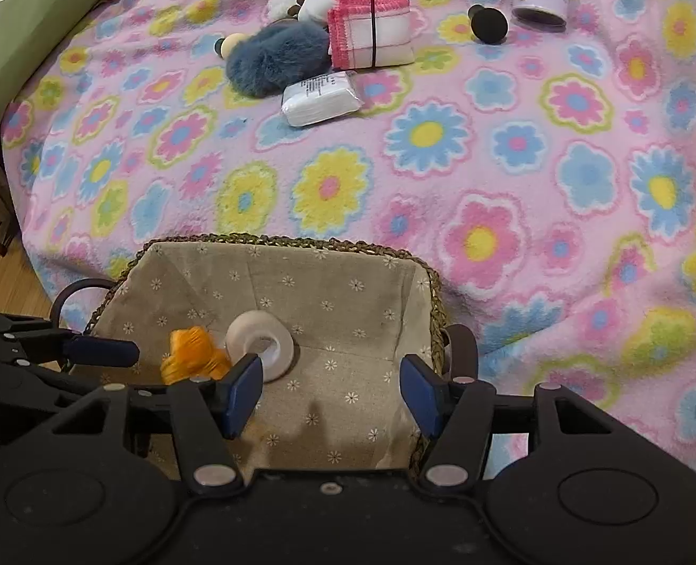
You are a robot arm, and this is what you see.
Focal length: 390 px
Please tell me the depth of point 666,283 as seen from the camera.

164 millimeters.

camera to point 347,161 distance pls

277 millimeters.

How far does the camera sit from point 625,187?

221 millimeters.

